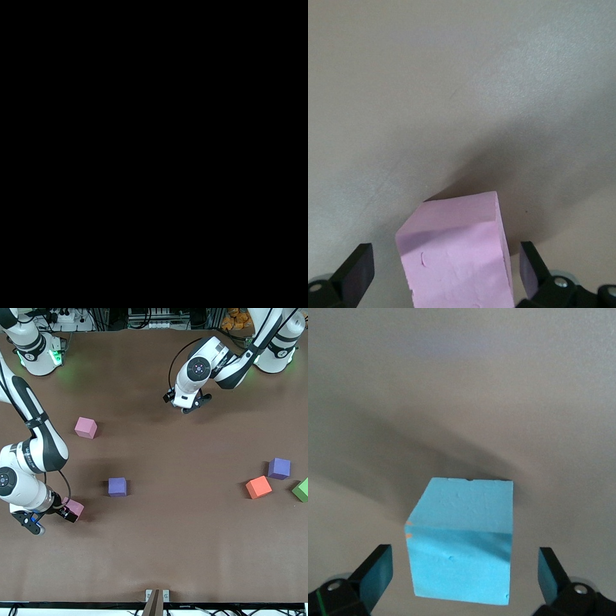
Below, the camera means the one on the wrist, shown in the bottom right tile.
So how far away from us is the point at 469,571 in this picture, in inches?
5.5
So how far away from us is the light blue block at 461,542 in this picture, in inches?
5.2
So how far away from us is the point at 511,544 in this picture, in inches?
5.0
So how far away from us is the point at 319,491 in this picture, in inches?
8.4
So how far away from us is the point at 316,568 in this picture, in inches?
10.8
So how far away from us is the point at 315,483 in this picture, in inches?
8.3
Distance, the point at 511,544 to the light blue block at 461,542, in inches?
1.0
